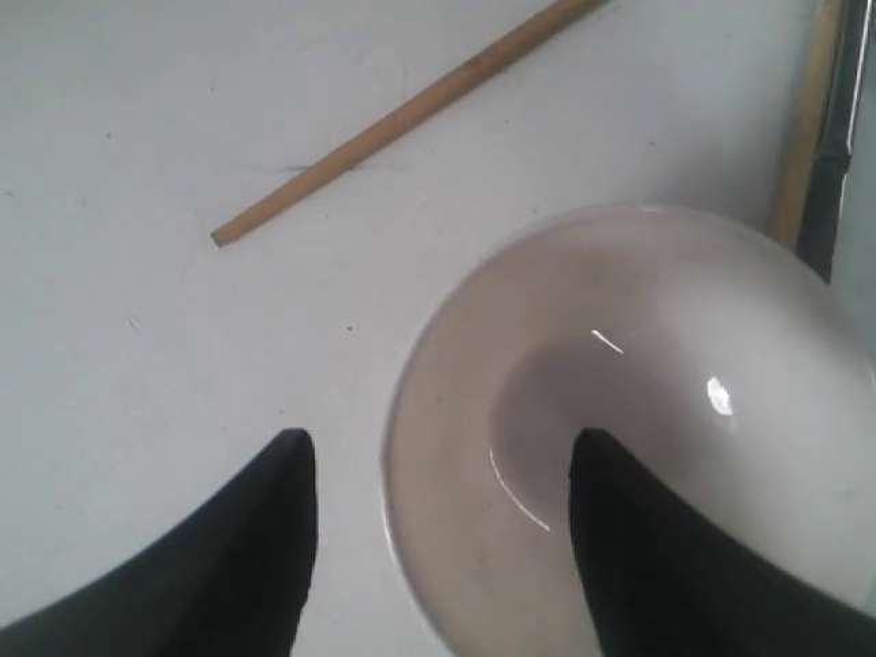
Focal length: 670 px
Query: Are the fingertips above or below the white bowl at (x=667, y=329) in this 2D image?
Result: In the 2D image, the fingertips are below the white bowl at (x=667, y=329).
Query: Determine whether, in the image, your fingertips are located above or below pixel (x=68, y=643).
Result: In the image, the fingertips are above pixel (x=68, y=643).
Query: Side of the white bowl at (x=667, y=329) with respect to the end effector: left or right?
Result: Right for the white bowl at (x=667, y=329).
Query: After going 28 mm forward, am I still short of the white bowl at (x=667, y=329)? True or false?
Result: true
